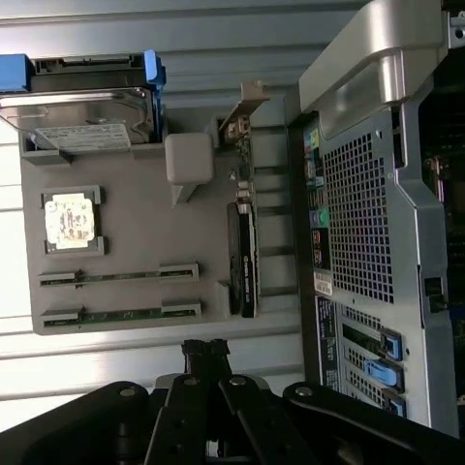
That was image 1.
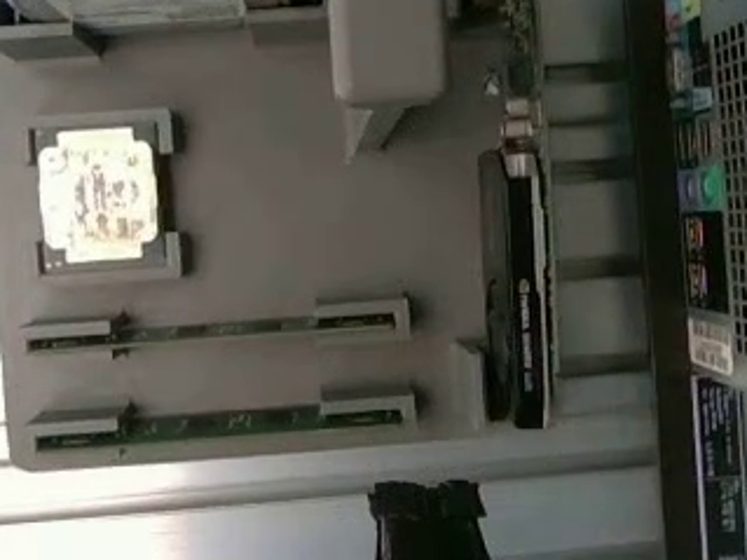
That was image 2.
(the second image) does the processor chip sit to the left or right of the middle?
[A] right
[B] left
[B] left
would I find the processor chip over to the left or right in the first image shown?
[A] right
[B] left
[B] left
